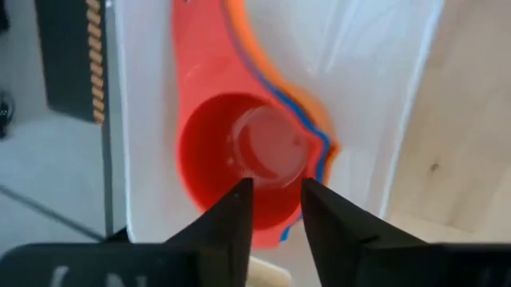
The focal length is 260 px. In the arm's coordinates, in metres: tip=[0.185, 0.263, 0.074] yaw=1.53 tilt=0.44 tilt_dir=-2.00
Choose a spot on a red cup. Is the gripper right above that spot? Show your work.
Red cup: pixel (231, 151)
Where the gripper would land: (304, 167)
Error right in the image ≈ -0.044 m
Error up in the image ≈ 0.006 m
Image right, in the arm's axes = (cos(yaw), sin(yaw)) = (cos(1.53), sin(1.53)) = (0.041, 0.999)
Image up, in the arm's axes = (-sin(yaw), cos(yaw)) = (-0.999, 0.041)
Move = error right · image right + error up · image up = -0.044 · (0.041, 0.999) + 0.006 · (-0.999, 0.041) = (-0.008, -0.044) m
Target = tip + move = (0.185, 0.263) + (-0.008, -0.044) = (0.177, 0.219) m
Length of the move = √((-0.008)² + (-0.044)²) = 0.045 m
Lined up (within 0.02 m)? 0.045 ≥ 0.02, so no
